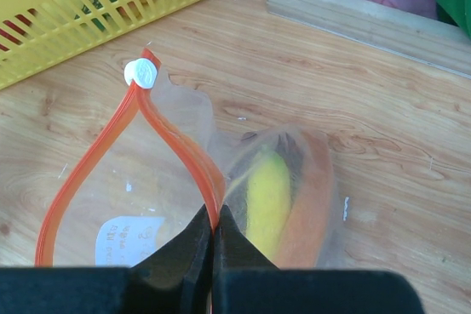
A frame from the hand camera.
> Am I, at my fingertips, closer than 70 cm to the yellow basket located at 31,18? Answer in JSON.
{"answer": true}
